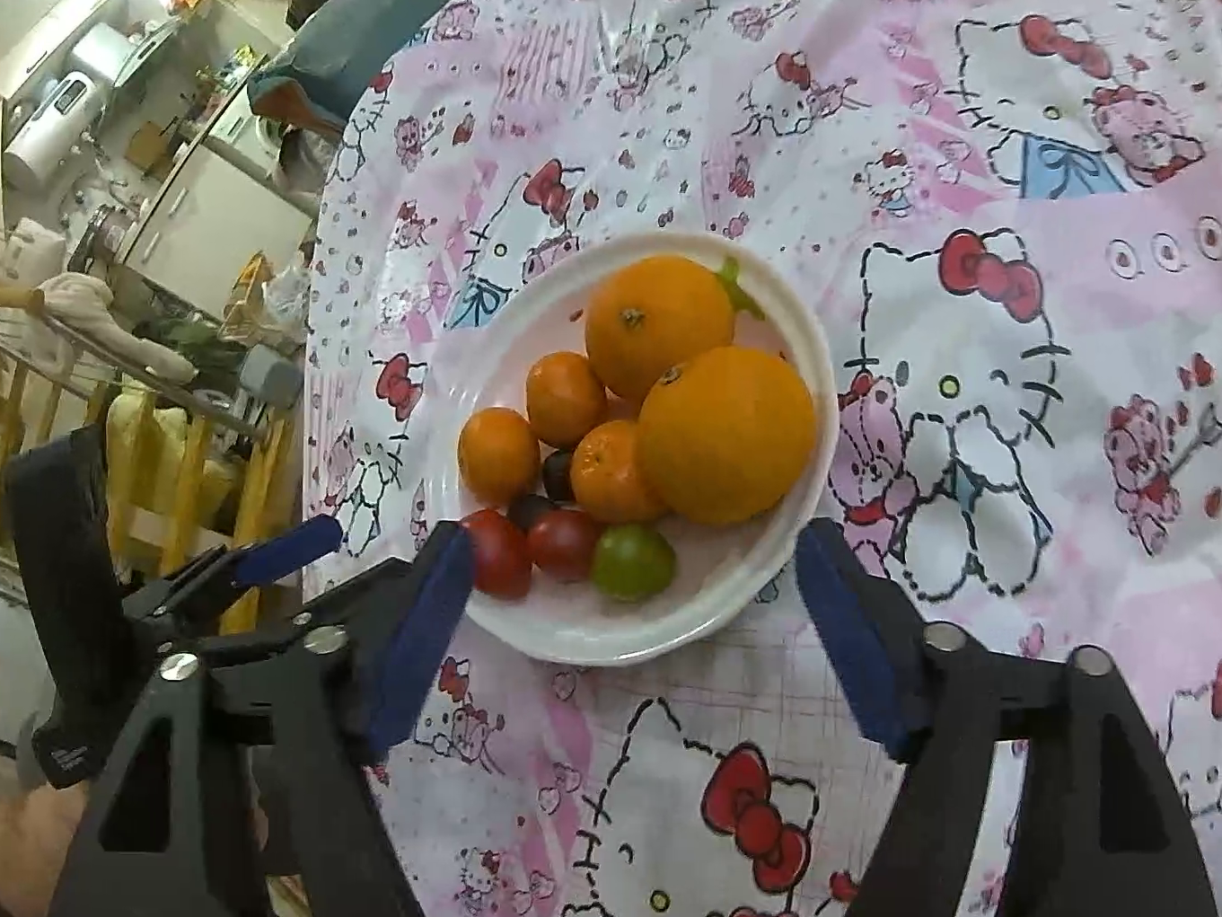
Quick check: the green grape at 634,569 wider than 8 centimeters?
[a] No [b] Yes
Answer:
a
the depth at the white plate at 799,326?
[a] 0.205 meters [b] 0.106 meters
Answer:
a
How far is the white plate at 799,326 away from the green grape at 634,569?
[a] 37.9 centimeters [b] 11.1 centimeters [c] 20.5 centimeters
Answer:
b
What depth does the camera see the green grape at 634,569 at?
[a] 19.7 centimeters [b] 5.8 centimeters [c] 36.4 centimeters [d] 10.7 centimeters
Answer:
a
